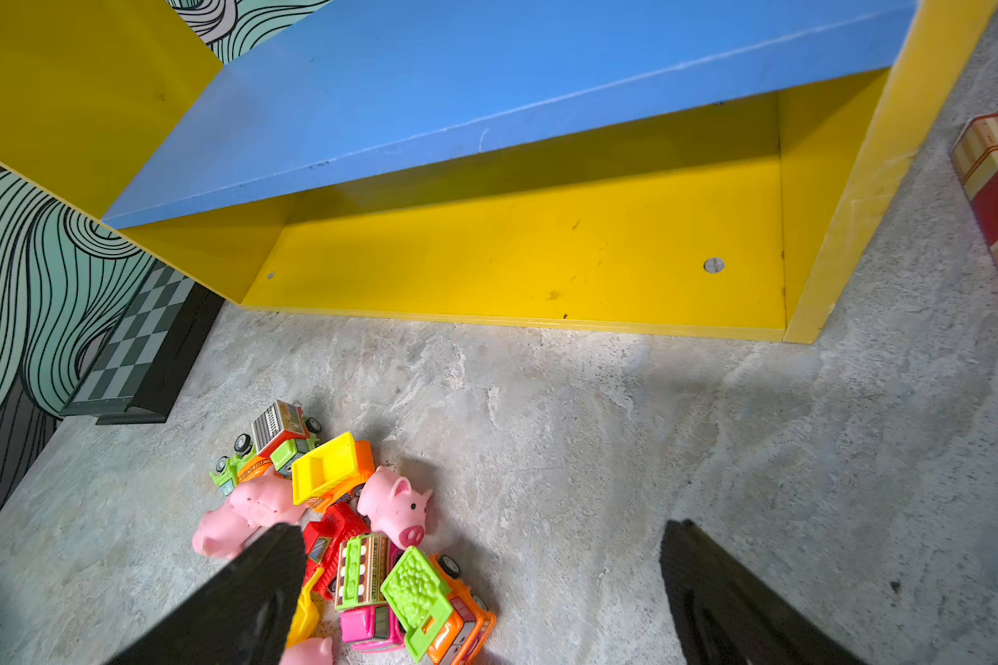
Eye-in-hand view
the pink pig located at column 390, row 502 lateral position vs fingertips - Left 4.7 centimetres.
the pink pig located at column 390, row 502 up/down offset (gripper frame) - Down 8.2 centimetres.
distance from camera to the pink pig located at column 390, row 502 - 20.3 centimetres.
